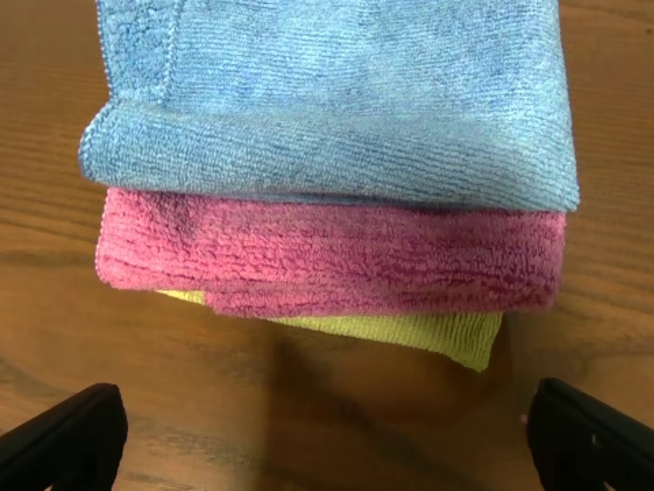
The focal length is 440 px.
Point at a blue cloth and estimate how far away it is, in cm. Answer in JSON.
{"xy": [344, 101], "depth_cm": 14.1}
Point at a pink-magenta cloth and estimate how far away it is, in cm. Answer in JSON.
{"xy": [282, 259], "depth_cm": 14.4}
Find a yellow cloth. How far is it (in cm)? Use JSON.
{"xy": [455, 334], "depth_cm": 16.2}
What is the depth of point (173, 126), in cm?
12.6
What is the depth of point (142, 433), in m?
0.174
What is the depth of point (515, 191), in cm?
13.2
